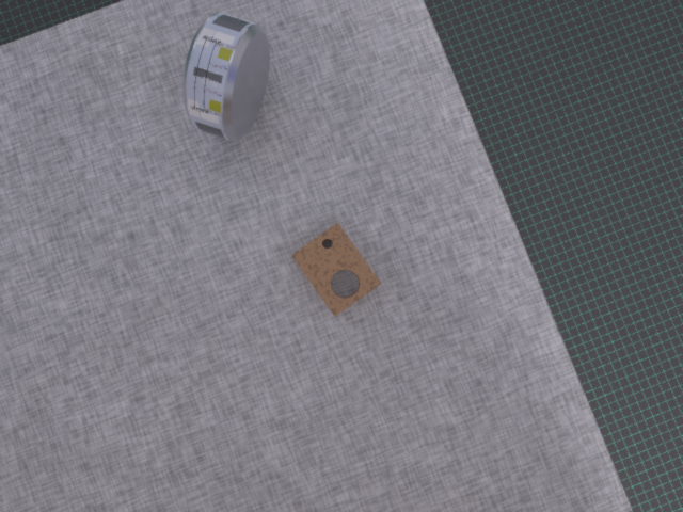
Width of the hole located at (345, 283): 23 mm
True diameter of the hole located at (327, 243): 8 mm
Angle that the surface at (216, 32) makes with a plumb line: 71 degrees
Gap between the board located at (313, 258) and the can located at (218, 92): 97 mm
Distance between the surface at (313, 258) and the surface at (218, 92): 140 mm
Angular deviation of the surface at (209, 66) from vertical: 77 degrees
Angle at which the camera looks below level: 87 degrees
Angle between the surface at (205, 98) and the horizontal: 42 degrees
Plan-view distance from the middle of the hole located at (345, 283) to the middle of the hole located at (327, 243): 35 mm
